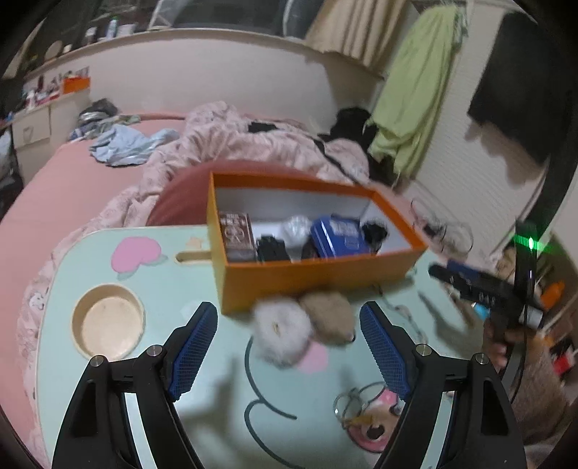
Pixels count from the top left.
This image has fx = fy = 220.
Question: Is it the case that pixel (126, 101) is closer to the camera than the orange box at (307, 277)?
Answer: No

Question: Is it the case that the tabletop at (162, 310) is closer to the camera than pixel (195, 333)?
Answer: No

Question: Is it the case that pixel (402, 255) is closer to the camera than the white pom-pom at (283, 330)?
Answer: No

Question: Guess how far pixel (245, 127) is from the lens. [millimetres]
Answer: Approx. 856 mm

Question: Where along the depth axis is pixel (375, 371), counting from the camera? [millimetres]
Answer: Approx. 166 mm

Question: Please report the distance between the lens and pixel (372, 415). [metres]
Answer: Approx. 0.134 m

